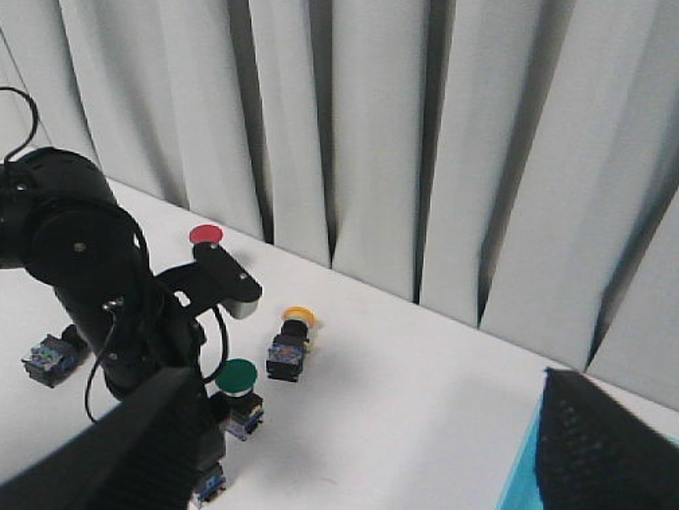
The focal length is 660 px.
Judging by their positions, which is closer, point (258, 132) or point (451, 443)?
point (451, 443)

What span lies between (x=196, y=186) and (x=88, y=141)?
0.664 feet

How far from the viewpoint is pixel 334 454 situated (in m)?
0.643

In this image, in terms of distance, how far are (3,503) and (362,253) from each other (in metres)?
0.729

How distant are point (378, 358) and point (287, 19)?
36.6cm

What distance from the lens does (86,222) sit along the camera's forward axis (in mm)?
374

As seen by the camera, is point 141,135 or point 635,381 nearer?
point 635,381

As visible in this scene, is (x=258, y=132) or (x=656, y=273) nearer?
(x=656, y=273)

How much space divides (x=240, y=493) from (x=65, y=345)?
24.8cm

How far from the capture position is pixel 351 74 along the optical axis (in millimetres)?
642

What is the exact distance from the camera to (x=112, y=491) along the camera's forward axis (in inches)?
3.17

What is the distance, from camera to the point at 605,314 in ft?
2.230

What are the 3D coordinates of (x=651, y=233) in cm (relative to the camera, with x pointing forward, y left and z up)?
(59.8, -28.6, 2.0)

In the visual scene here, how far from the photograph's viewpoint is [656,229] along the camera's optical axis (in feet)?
1.943

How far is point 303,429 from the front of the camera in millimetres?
664

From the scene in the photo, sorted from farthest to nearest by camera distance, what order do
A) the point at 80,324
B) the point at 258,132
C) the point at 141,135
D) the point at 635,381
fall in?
the point at 141,135, the point at 258,132, the point at 635,381, the point at 80,324

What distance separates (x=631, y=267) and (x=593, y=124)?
0.173 metres

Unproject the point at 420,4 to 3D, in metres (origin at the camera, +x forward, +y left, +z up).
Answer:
(0.572, -0.070, 0.216)

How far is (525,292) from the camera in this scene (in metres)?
0.689

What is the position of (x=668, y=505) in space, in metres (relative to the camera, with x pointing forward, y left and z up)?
(0.072, -0.036, -0.027)

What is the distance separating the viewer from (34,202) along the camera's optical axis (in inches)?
14.41

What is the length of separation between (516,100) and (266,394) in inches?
15.09

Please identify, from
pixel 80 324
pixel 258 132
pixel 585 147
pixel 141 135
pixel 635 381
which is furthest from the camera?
pixel 141 135
